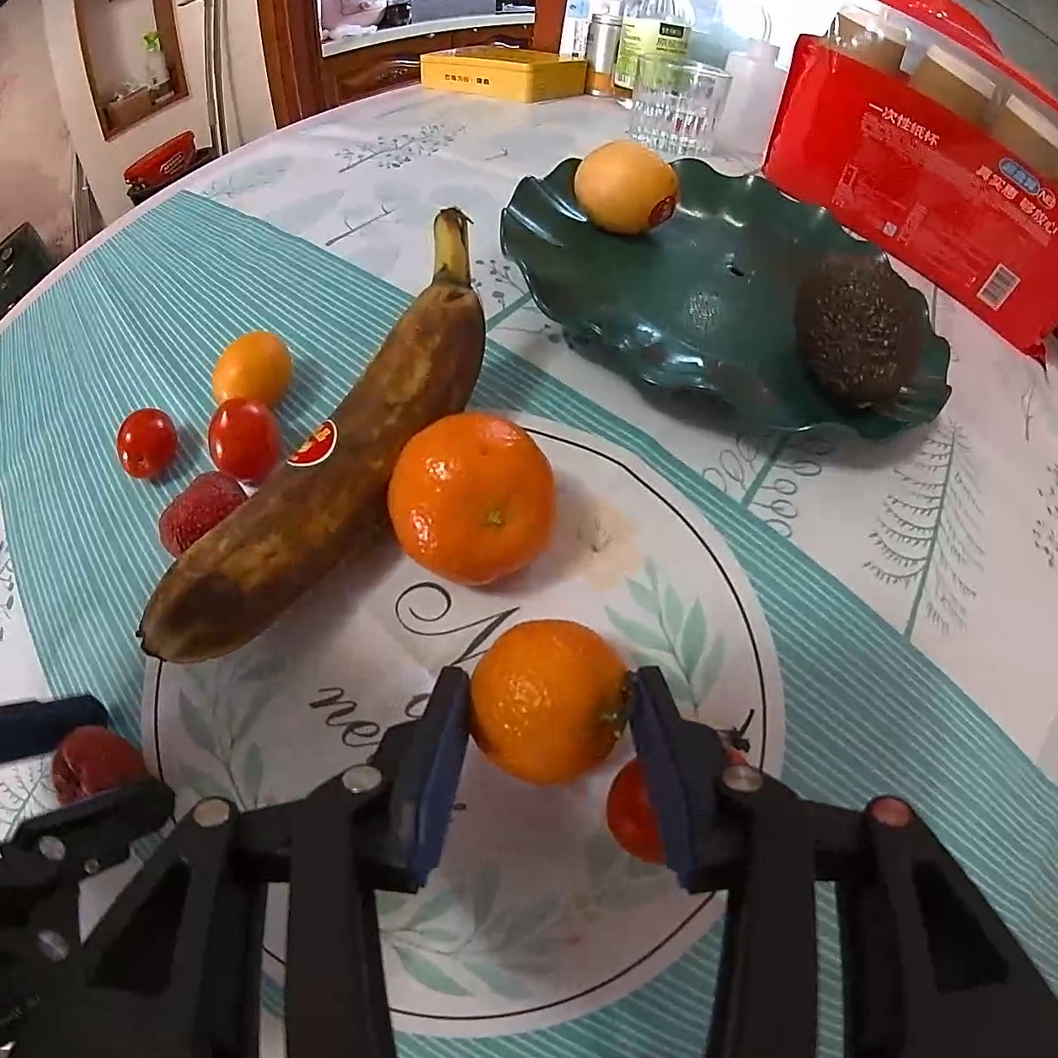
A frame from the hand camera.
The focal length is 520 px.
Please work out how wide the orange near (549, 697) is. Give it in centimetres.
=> 3.4 cm.
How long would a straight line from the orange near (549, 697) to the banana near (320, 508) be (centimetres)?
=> 7.7 cm.
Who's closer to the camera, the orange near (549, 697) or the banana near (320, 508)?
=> The orange.
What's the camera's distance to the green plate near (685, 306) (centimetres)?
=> 21.5 cm.
